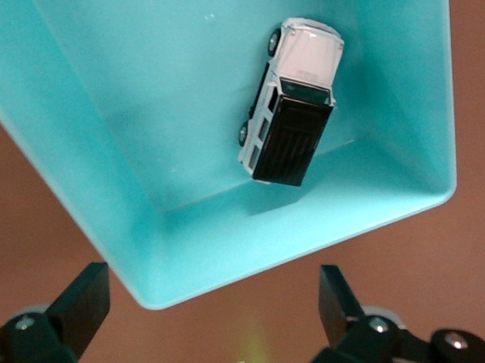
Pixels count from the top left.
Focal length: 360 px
[request] Looking at the picture, what's the actual width of the white jeep toy at 281,131?
[reply] Looks like 2.3 inches.
[request] what depth is the white jeep toy at 281,131 at
[reply] Around 10.5 inches.
[request] real length of the white jeep toy at 281,131?
[reply] Looks like 5.0 inches.
